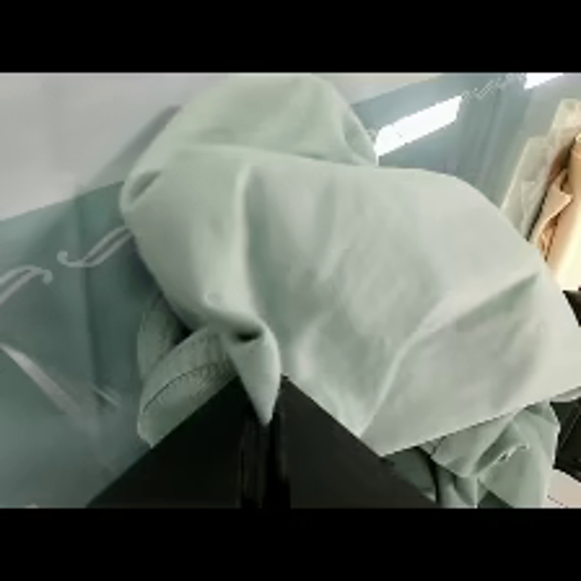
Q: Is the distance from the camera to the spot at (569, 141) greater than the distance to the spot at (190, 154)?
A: yes
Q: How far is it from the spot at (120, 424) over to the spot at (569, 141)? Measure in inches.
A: Close to 20.4 inches.
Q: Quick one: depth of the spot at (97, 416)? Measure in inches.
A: I'd estimate 8.4 inches.
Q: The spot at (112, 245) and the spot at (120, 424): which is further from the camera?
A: It's the spot at (120, 424).
